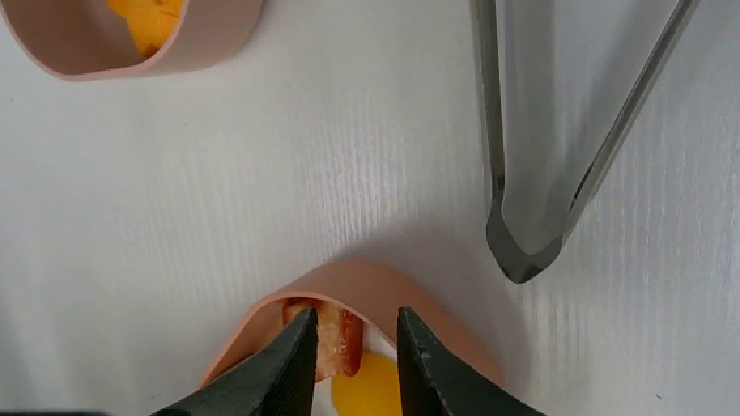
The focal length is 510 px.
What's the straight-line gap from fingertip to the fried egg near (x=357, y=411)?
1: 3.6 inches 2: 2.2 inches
1
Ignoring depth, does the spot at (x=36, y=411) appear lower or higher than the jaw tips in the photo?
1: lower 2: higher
1
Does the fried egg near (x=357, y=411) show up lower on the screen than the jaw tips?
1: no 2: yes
2
